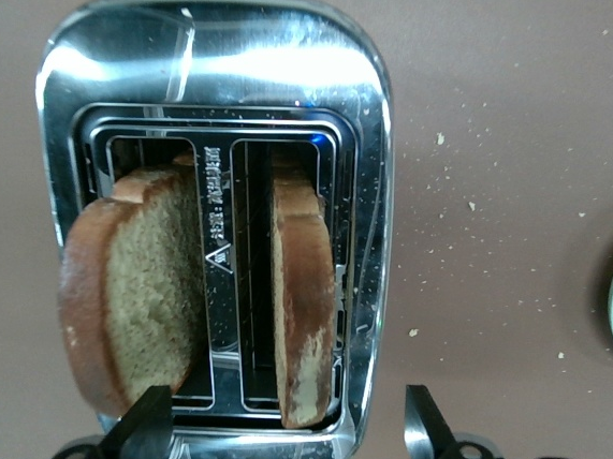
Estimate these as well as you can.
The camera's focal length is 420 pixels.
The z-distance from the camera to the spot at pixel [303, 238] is 15.1 cm.
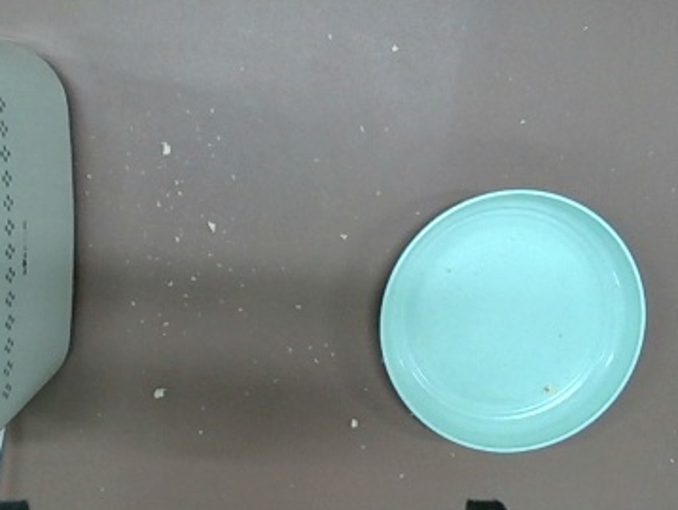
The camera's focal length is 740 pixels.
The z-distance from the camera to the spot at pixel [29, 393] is 44.9 cm.
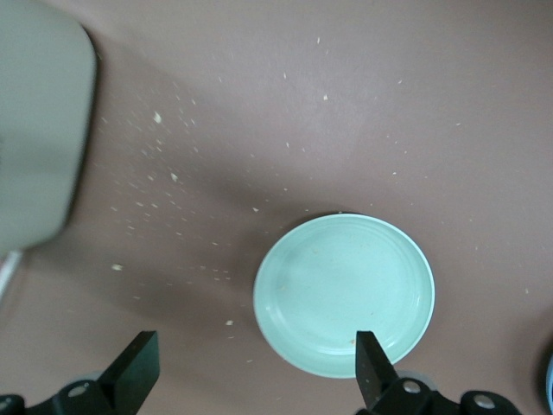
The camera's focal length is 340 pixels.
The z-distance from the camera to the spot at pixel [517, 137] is 34.0 cm.
